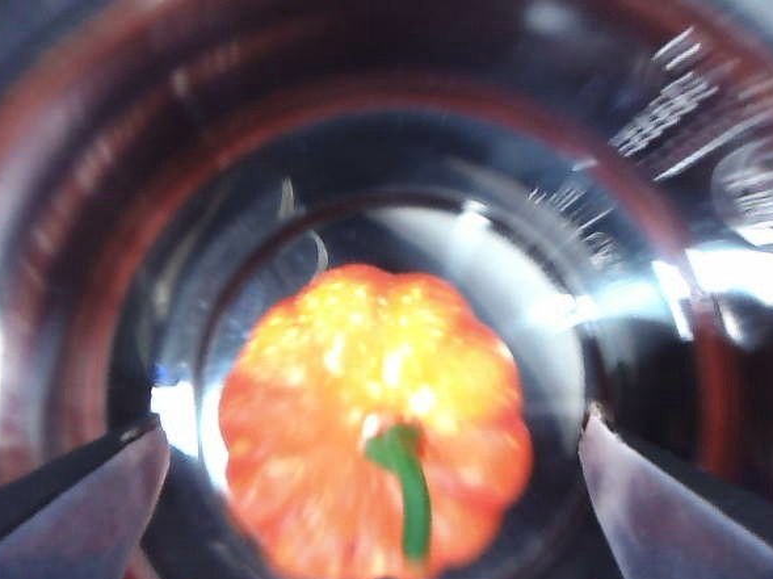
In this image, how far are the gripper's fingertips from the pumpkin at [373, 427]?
about 0.011 meters
